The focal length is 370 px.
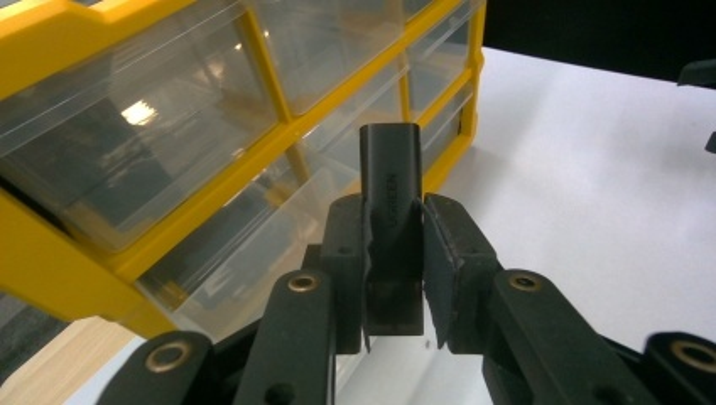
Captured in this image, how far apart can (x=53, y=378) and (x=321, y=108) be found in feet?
1.314

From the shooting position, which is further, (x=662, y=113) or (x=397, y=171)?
(x=662, y=113)

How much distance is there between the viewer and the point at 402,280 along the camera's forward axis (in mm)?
91

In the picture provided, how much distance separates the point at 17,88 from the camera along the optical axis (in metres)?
0.110

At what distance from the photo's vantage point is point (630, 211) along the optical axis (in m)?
0.395

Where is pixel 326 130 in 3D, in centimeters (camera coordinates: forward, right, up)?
(24.3, -2.1, 4.8)

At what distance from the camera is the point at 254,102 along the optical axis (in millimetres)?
199

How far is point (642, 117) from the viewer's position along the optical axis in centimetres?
48.0

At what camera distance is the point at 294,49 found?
0.201 metres

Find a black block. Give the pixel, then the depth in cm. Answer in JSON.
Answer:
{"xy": [389, 181], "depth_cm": 9.5}

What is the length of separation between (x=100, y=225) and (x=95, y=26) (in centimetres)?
8.5

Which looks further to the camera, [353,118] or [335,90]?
[353,118]

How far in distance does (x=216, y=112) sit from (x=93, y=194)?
6.6 cm

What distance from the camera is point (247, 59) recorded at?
0.185 m

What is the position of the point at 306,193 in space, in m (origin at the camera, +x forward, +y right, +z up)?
(0.218, -0.031, 0.006)

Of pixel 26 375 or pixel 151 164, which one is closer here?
pixel 151 164

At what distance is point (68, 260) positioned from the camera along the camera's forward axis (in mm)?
143

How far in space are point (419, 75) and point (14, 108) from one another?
27.3cm
